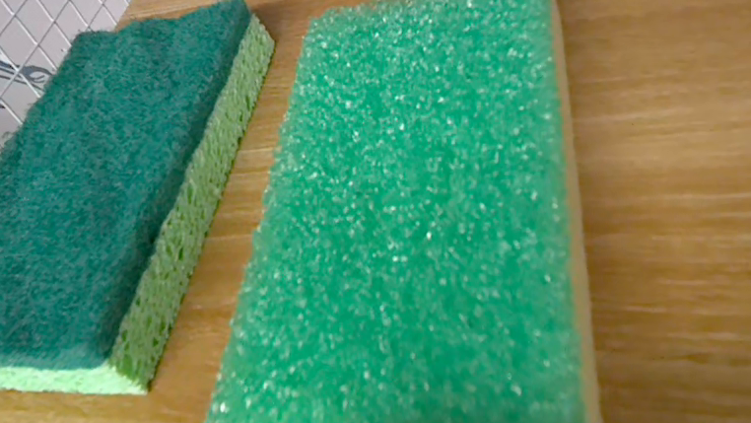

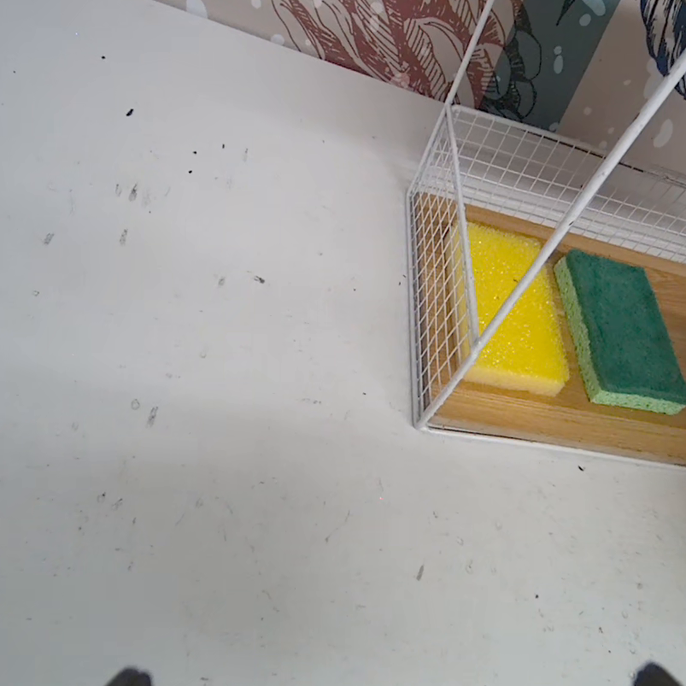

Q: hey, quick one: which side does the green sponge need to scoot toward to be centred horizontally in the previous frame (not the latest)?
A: right
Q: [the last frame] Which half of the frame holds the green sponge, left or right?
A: right
